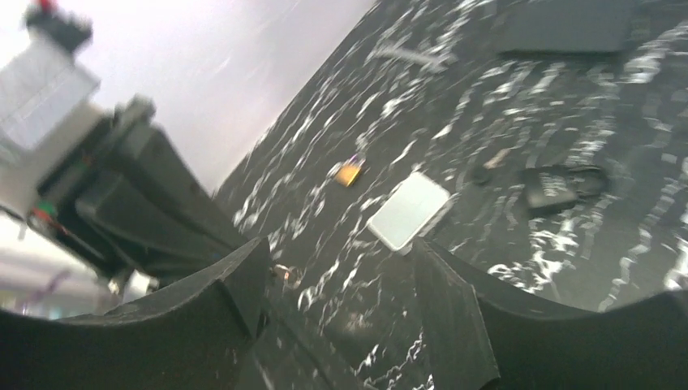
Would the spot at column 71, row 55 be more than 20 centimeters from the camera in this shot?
No.

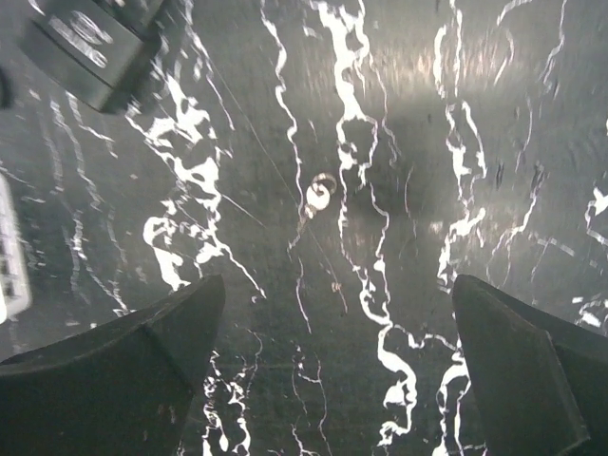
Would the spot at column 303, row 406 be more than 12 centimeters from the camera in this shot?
Yes.

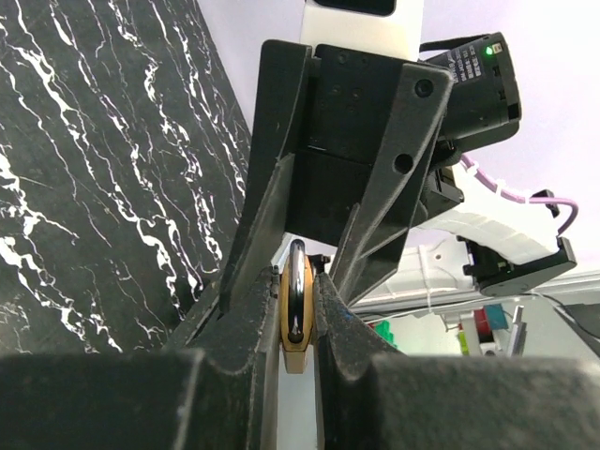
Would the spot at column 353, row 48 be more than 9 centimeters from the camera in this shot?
Yes.

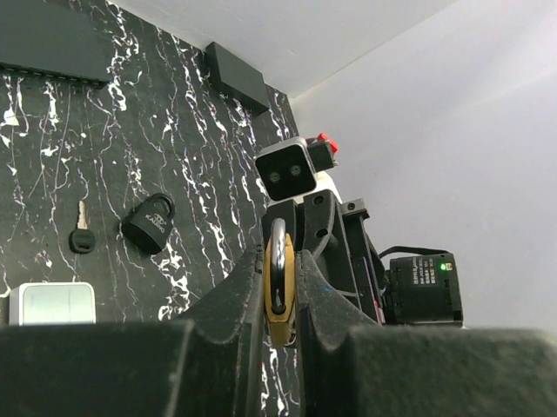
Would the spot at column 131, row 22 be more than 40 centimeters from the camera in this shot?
Yes.

